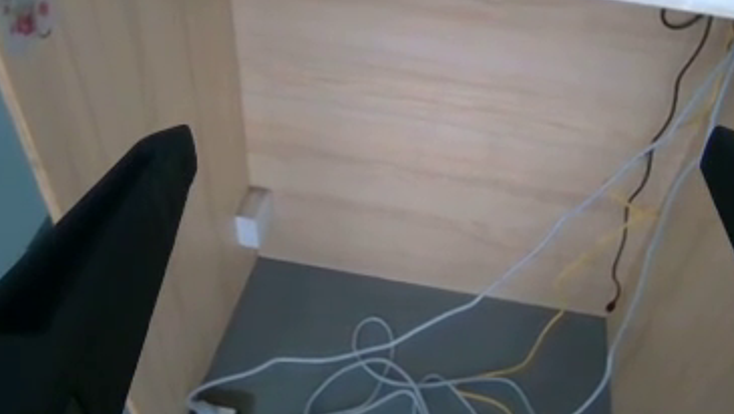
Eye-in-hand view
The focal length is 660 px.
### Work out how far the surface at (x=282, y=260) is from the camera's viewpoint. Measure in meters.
1.41 m

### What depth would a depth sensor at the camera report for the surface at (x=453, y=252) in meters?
1.30 m

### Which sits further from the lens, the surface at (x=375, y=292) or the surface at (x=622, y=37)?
the surface at (x=375, y=292)

